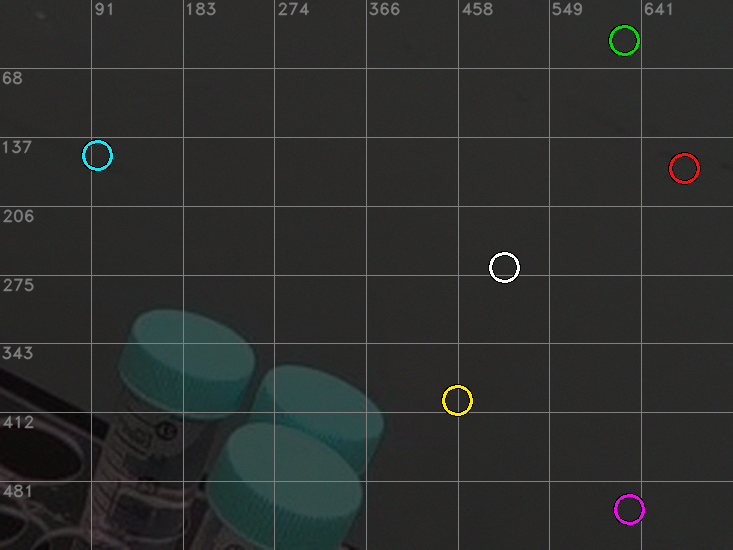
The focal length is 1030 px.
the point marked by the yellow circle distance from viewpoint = 31.1 inches
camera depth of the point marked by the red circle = 27.8 inches
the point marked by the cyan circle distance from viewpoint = 30.5 inches
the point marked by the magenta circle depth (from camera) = 31.1 inches
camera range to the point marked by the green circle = 27.1 inches
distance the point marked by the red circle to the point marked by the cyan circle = 16.4 inches
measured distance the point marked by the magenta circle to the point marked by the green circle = 13.5 inches
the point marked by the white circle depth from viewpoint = 29.5 inches
